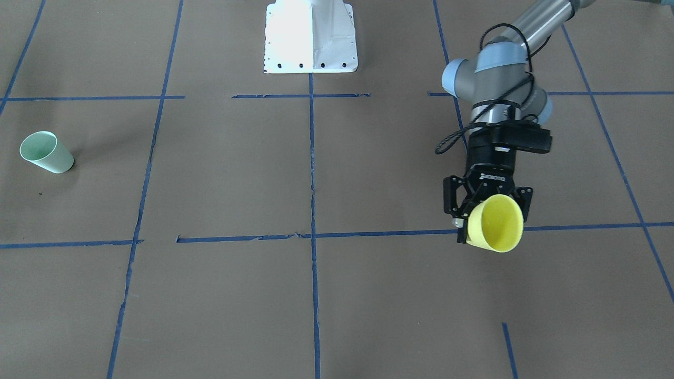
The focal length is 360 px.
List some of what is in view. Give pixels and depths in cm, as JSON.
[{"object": "green plastic cup", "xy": [44, 148], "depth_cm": 84.3}]
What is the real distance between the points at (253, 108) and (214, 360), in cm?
61.4
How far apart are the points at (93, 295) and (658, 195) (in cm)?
135.0
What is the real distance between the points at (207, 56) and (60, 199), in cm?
52.4
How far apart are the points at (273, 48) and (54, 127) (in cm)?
59.9
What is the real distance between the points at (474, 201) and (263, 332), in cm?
49.2
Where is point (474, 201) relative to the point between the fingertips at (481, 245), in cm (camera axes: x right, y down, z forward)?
-1.5, -7.0, -1.1
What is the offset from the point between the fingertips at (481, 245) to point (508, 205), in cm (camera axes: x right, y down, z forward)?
3.1, -6.5, -2.8
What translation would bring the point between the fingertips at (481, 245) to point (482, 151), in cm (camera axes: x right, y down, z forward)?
-0.4, -14.9, -1.1
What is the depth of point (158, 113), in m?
0.957
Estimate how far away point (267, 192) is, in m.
0.877
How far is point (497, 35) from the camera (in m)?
0.753
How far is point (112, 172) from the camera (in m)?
0.881
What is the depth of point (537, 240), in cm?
85.1
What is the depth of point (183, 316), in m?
0.753
